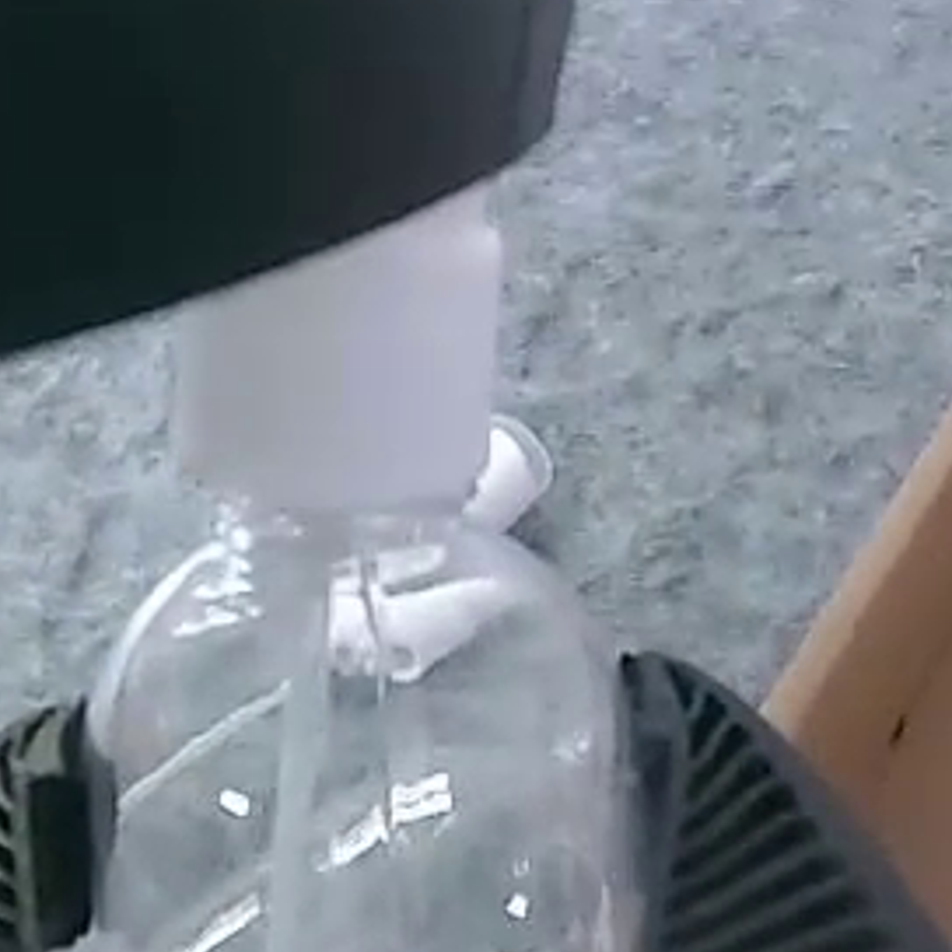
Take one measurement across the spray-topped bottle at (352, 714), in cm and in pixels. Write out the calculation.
Physical size ~ 4.2 cm
Edges: (92, 718), (617, 710)
Size in pixels = sqrt((617 - 92)**2 + (718 - 710)**2) = 525 px
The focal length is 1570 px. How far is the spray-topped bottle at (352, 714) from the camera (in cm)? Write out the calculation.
Depth = focal length * physical size / size in pixels = 1570 * 4.2 / 525 = 12.6 cm
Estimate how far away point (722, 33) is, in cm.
45.8
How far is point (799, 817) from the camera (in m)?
0.108
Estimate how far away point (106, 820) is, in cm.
12.1
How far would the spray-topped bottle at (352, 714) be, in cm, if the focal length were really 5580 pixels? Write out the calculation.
Depth = focal length * physical size / size in pixels = 5580 * 4.2 / 525 = 44.6 cm
